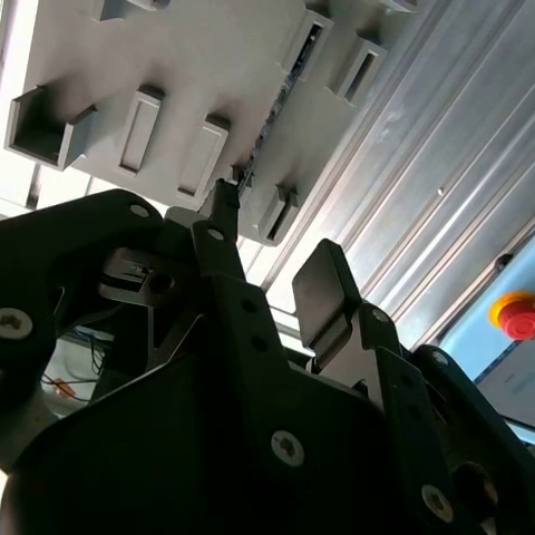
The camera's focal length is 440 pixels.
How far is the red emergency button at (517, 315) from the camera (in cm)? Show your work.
Real size ≈ 2.9 cm
Edge pixels: (509, 303), (532, 336)
Size in the image = √((532 - 509)² + (336 - 303)²) = 40 px
Distance = focal length × real size / size in the image = 440 × 2.9 / 40 = 31.9 cm
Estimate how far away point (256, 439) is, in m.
0.066
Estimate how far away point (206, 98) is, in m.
0.291
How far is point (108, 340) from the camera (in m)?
1.209
